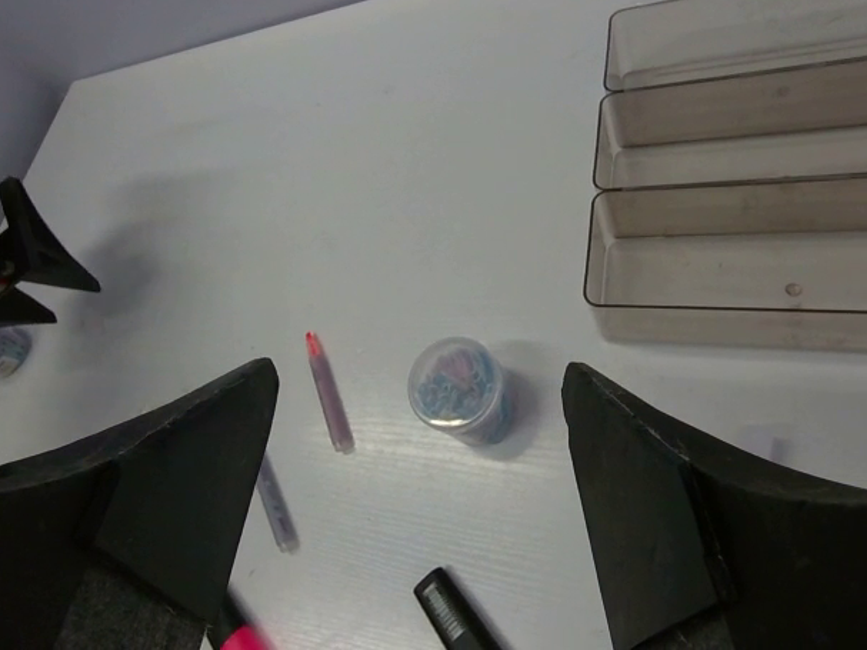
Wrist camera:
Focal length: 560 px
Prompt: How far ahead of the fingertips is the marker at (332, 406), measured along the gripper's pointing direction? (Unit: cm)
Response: Around 13.2 centimetres to go.

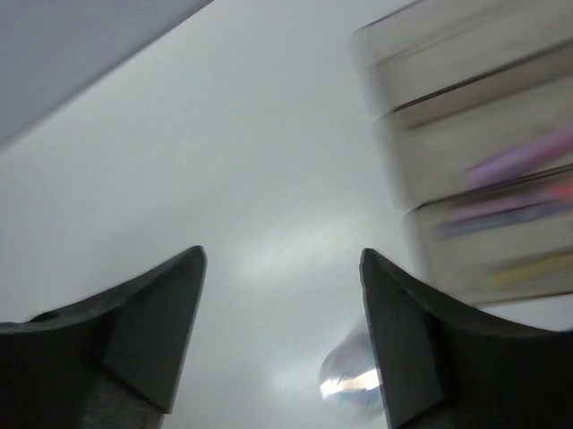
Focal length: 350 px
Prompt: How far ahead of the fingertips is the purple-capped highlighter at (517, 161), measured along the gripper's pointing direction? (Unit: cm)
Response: Around 12.6 centimetres to go.

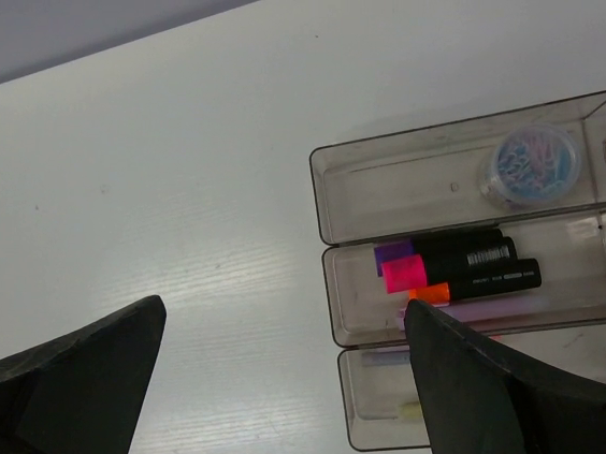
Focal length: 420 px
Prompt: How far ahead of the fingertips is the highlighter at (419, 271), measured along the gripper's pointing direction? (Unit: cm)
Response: Around 12.8 centimetres to go.

